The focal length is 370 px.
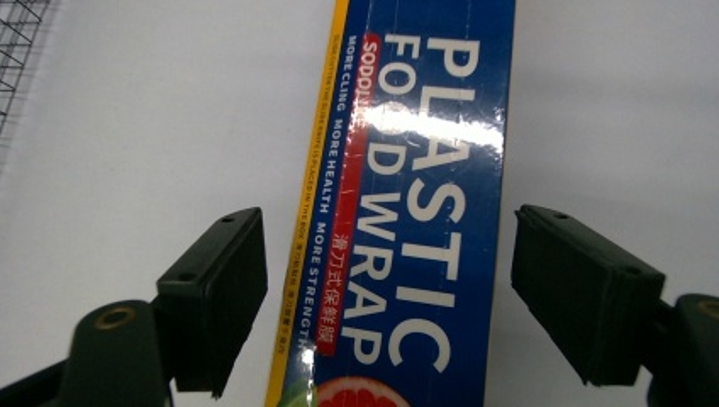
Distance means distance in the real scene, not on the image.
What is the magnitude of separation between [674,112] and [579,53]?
0.134 feet

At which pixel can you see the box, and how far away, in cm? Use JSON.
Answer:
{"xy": [416, 204], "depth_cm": 9.1}

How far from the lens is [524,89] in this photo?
14.7 cm

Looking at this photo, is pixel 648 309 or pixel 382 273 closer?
pixel 648 309

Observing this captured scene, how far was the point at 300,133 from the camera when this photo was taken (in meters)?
0.160

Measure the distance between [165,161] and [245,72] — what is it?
0.182ft

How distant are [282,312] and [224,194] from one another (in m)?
0.085

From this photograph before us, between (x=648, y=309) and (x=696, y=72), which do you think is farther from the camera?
(x=696, y=72)

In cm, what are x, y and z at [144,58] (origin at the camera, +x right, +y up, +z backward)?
(-10.6, 7.3, -18.2)

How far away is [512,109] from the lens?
0.482 feet

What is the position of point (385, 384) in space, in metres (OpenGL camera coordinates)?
(0.006, -0.041, -0.084)

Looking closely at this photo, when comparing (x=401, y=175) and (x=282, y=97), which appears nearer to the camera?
(x=401, y=175)

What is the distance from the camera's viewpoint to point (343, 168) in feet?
0.313

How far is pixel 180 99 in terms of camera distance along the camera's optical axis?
6.85 inches

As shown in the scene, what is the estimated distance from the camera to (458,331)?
0.084 metres

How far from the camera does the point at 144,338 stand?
0.184 feet

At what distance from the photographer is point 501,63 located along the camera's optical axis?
95mm

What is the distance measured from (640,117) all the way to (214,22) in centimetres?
19.0
